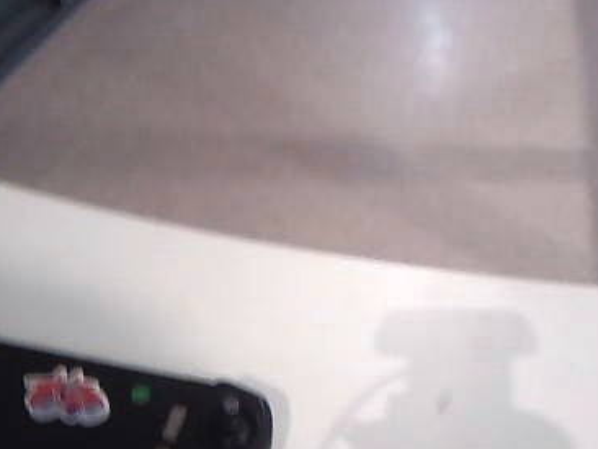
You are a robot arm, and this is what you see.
Need depth of the remote control @ <46, 422> from the camera. Answer in feet.
1.2 ft
How far from the camera would you say point <301, 51> is (feet)?
6.8 ft
Length of the straight line joining the remote control @ <46, 422> and point <111, 142> (feet)?
4.7 ft
What's the distance from my viewpoint to point <255, 182> (feet)?
5.4 ft
Point <226, 183> and point <301, 51>: distance (feet)?
2.0 ft
What's the distance to point <482, 25> from the camera position (feet)?
7.3 ft
Estimate the distance that separates point <482, 25> and point <255, 182>. Answer in feet.
3.2 ft
